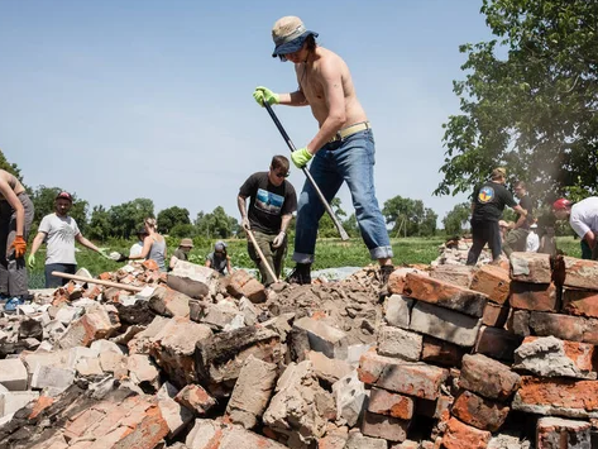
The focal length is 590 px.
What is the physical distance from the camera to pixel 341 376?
11.4 feet

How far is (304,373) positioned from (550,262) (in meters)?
1.42

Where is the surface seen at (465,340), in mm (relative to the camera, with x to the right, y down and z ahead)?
(821, 572, 2856)

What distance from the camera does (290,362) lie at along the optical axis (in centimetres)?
363

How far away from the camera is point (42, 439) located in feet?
10.4

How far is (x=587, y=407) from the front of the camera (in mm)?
2491

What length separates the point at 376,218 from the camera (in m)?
4.48

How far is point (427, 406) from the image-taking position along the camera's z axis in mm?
2851

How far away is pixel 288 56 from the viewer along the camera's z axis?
444cm

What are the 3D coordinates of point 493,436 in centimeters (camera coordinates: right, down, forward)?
(87, 95, 259)

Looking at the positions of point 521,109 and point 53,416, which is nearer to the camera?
point 53,416

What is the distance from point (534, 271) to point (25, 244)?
516 centimetres

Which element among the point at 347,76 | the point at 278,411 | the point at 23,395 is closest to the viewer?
the point at 278,411

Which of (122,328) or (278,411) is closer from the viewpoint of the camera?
(278,411)

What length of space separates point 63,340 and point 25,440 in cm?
150

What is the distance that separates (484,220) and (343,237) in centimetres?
308

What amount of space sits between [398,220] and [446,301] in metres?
76.3

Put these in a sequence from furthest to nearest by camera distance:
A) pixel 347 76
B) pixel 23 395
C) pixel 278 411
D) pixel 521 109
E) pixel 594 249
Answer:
pixel 521 109 → pixel 594 249 → pixel 347 76 → pixel 23 395 → pixel 278 411

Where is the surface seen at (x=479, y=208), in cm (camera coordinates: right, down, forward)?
(237, -21, 761)

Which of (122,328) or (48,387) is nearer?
(48,387)

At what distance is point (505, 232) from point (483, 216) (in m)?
3.62

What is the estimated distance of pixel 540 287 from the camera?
269cm

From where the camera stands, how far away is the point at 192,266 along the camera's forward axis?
5073 millimetres
